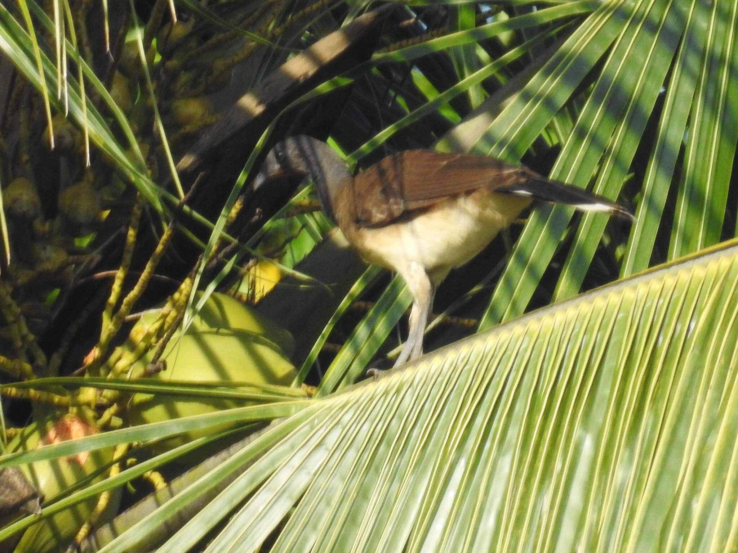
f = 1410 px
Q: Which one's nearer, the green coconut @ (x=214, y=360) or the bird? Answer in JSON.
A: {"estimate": "green coconut"}
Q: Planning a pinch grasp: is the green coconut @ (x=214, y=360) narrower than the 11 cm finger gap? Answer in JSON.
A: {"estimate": false}
